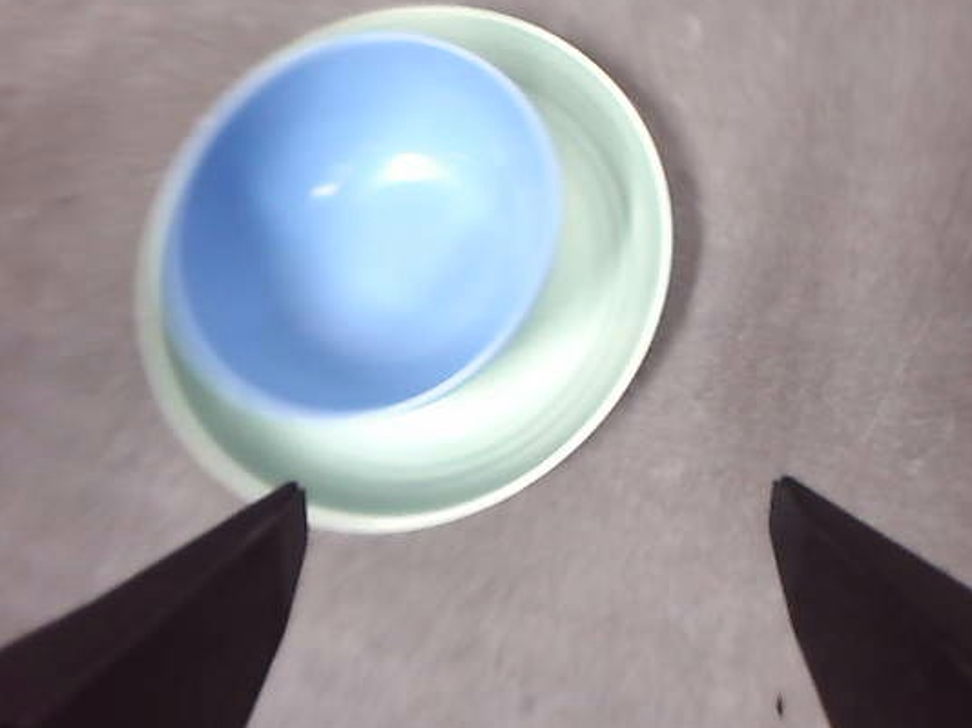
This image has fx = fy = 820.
The camera is separated from the bowl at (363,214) by 0.334 meters.
The remaining forward travel before the fingers are even with the plate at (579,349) is 0.171 meters.
The plate is positioned to the gripper's right.
Taken left-right from the claw, the bowl is located 0.071 meters left.
